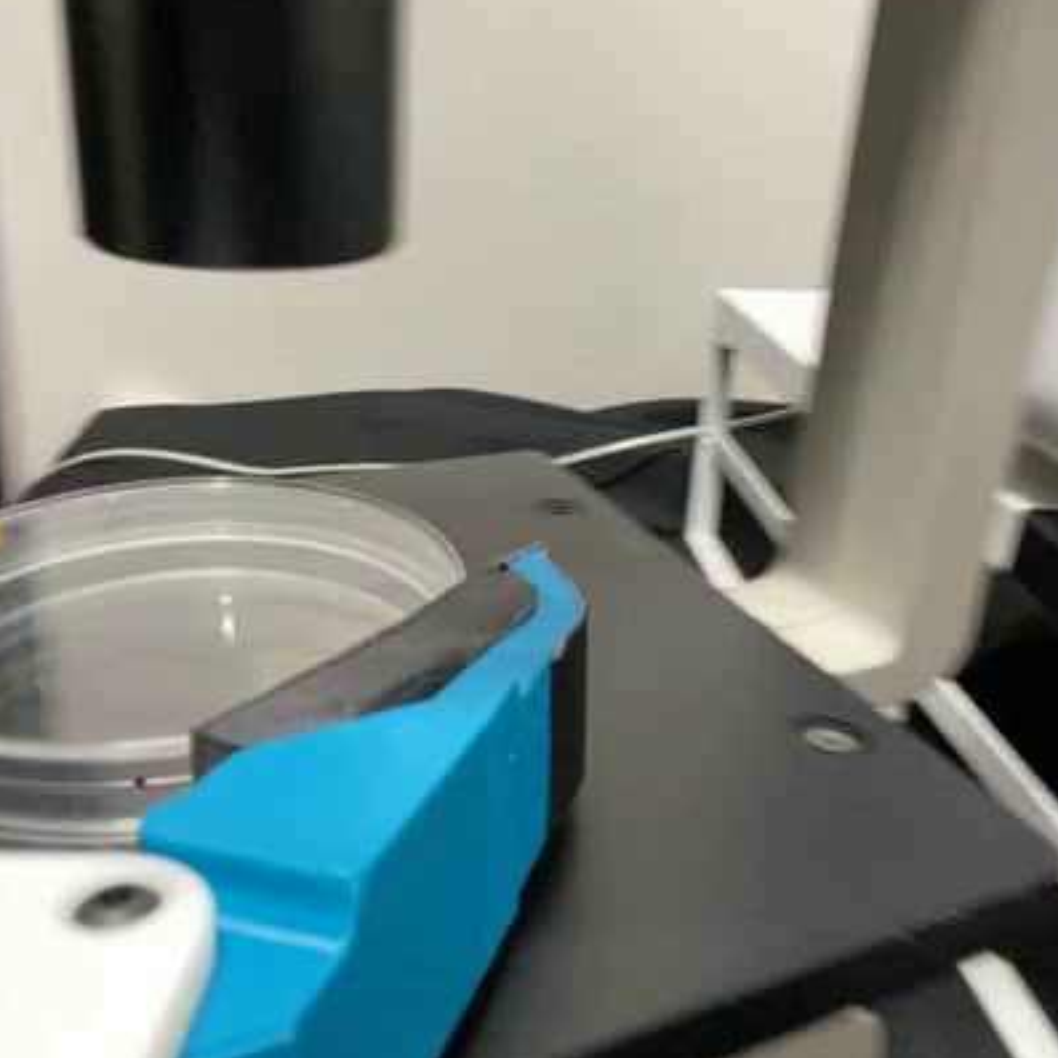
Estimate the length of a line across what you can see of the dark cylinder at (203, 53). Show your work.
True size ≈ 3.9 cm
Edge pixels: (70, 53), (393, 53)
Apparent size = 393 - 70 = 323 px
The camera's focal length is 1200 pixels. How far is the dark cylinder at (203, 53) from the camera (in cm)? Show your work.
Depth = focal length × true size / apparent size = 1200 × 3.9 / 323 = 14.5 cm
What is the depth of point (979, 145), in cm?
20.8
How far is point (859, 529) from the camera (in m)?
0.247
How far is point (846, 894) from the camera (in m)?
0.163
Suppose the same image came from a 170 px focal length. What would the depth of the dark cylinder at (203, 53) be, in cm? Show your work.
Depth = focal length × true size / apparent size = 170 × 3.9 / 323 = 2.1 cm
